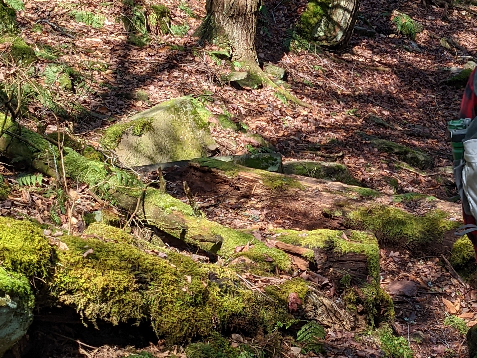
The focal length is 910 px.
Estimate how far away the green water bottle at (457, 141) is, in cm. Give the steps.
Edges: (458, 117), (458, 163)
Actual span ≈ 17.0 cm
Apparent span = 163 - 117 = 46 px
Depth = focal length × actual span / apparent span = 910 × 17.0 / 46 = 336.3 cm
